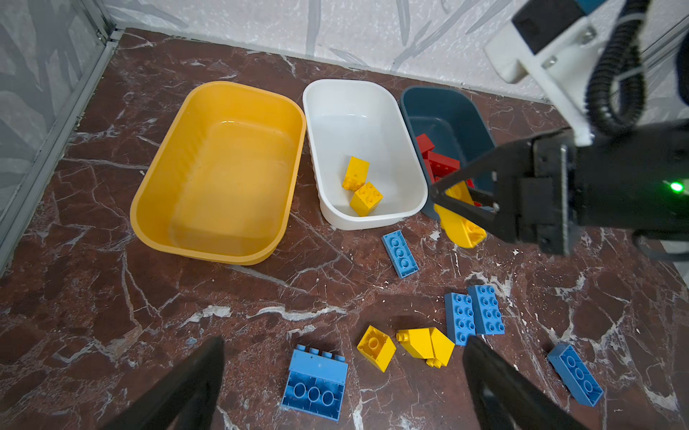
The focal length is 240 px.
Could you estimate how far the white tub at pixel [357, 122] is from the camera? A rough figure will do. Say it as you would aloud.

four hundred sixty-four millimetres

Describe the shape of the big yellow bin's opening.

It is a rectangle with rounded corners.

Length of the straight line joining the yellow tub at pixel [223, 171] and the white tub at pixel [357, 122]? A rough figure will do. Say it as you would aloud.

two hundred fifty-four millimetres

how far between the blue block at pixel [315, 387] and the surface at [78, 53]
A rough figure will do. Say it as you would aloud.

six hundred fifty millimetres

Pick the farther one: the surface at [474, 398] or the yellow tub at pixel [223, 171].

the yellow tub at pixel [223, 171]

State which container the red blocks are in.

The red blocks are in the dark teal bin.

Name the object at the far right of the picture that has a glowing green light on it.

A black robot arm

